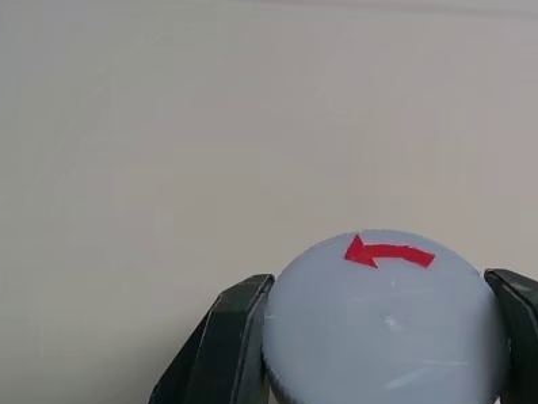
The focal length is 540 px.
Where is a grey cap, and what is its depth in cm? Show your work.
Location: (382, 355)
Edge pixels: (264, 345), (504, 345)
Span in pixels = 504 - 264 = 240 px
True span ≈ 4.8 cm
Distance from the camera = focal length * true span / span in pixels = 540 * 4.8 / 240 = 10.8 cm
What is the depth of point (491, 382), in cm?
10.2
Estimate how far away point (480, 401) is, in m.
0.099
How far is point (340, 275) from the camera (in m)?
0.114
